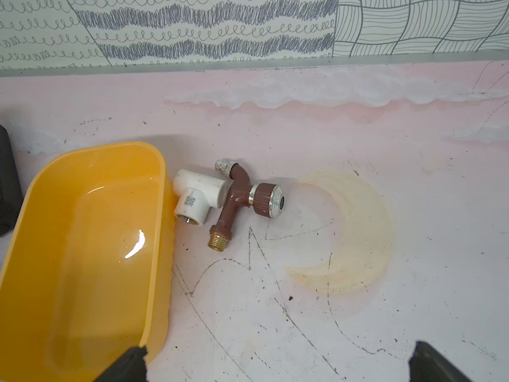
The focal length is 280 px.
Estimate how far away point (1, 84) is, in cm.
50.9
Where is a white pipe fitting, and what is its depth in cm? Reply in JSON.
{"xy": [201, 191], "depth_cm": 34.1}
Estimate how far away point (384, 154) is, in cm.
37.9
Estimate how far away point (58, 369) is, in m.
0.298
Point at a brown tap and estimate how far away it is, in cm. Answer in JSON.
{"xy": [263, 195], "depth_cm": 32.7}
